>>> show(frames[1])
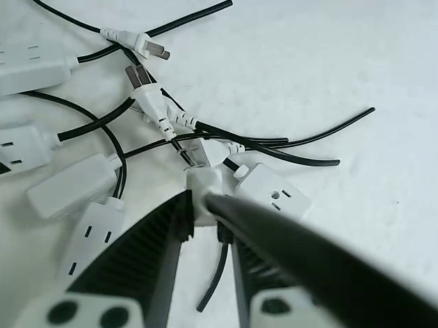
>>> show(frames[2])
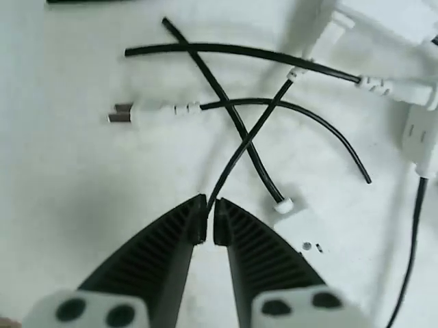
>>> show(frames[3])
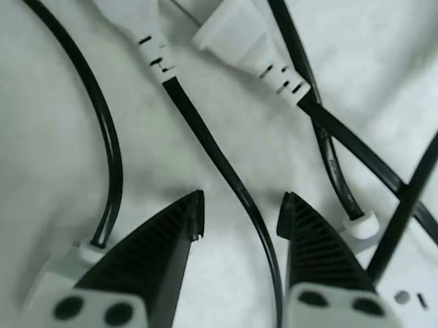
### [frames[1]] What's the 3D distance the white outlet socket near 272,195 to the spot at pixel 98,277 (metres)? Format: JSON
{"estimate_m": 0.149}

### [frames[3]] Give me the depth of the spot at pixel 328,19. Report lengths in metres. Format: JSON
{"estimate_m": 0.114}

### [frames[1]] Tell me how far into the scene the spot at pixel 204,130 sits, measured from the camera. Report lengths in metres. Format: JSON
{"estimate_m": 0.233}

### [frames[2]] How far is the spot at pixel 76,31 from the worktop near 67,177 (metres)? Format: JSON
{"estimate_m": 0.095}

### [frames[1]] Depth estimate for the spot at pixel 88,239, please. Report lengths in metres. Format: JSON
{"estimate_m": 0.188}

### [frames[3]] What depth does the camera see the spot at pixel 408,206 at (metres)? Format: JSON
{"estimate_m": 0.110}

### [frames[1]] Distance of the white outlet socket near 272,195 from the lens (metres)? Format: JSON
{"estimate_m": 0.217}

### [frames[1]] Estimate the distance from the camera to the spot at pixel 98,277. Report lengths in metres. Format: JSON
{"estimate_m": 0.085}

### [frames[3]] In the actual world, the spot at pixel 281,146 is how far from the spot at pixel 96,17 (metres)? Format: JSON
{"estimate_m": 0.083}

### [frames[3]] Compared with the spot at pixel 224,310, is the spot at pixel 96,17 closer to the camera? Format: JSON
{"estimate": true}

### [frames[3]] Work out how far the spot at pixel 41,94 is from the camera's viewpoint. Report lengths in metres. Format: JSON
{"estimate_m": 0.115}

